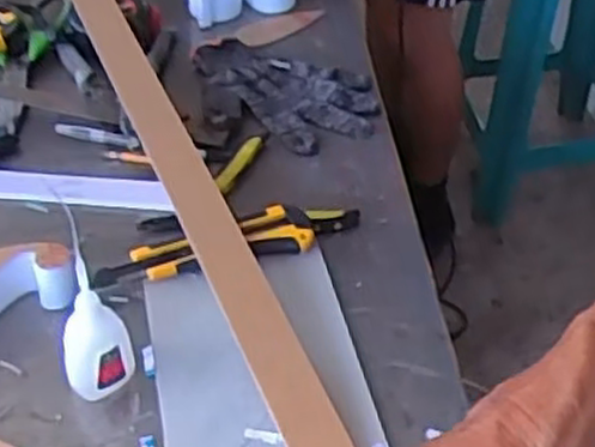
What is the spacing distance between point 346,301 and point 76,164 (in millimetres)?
274

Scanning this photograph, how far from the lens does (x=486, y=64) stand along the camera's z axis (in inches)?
82.62

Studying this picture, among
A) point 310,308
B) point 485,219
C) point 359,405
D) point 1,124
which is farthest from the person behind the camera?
point 485,219

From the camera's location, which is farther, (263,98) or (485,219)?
(485,219)

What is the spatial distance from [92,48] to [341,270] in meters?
0.364

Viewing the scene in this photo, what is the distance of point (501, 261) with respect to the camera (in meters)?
1.802

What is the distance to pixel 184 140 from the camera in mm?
816

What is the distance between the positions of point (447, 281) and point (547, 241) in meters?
0.249

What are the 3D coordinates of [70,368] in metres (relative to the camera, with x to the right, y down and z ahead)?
(-0.146, 0.094, 0.613)

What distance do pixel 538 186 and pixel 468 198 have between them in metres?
0.164

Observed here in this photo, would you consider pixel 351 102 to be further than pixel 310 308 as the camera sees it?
Yes

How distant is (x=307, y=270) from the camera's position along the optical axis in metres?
0.708

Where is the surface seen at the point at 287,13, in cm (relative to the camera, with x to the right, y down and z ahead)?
(-1.0, -23.4, 102.2)

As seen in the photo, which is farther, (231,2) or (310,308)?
(231,2)

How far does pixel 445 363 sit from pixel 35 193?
37.2cm

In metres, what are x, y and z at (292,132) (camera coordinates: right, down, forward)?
(-0.004, -0.084, 0.848)

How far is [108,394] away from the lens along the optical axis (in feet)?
2.051

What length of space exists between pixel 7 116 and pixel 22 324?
26.0cm

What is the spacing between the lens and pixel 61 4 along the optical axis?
95.3 cm

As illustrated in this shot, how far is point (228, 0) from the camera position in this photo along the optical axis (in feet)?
3.253

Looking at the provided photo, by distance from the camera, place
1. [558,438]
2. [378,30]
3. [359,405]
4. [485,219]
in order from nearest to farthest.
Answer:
1. [558,438]
2. [359,405]
3. [378,30]
4. [485,219]

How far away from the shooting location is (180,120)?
2.775 feet

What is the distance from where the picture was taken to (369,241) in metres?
0.749
